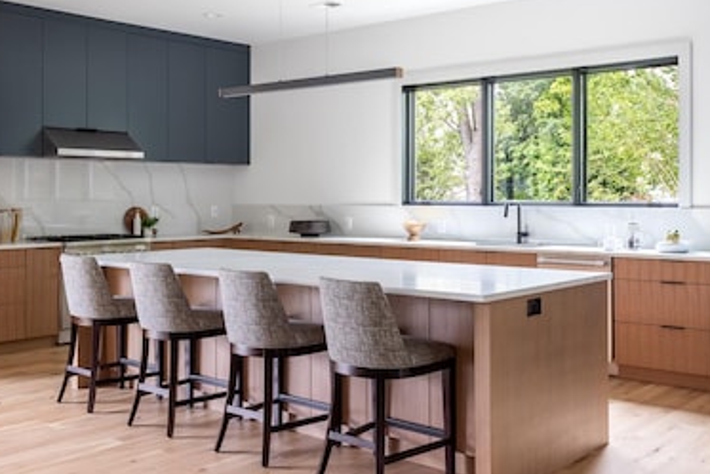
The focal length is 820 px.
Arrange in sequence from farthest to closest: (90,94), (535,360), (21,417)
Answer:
1. (90,94)
2. (21,417)
3. (535,360)

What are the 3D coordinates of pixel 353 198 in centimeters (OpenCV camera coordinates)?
(-2, -36, 770)

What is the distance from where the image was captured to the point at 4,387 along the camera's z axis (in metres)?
5.17

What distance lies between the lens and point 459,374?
358 centimetres

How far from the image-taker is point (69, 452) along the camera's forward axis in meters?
3.93

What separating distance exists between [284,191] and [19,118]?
8.81 ft

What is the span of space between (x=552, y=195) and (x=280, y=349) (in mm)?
3475

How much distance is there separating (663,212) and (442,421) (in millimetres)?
3020

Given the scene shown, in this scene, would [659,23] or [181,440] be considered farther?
[659,23]

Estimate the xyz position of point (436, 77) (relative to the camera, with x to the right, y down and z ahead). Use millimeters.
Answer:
(707, -1385, 7049)

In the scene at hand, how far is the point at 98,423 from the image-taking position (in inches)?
173

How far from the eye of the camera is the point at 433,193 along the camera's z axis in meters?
7.29

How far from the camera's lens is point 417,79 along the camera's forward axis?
282 inches

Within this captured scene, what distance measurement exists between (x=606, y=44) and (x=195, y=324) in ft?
12.4

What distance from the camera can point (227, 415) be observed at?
398cm

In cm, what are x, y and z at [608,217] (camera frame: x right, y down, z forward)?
(188, -15, 616)

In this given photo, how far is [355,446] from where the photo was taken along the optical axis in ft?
11.8

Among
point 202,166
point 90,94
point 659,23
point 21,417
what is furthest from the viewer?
point 202,166

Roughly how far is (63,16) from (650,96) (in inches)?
186

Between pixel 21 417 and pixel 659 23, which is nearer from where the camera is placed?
pixel 21 417

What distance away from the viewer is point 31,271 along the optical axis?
6.35 metres

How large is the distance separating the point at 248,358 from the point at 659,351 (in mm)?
2653

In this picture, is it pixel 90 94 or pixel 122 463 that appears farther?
pixel 90 94
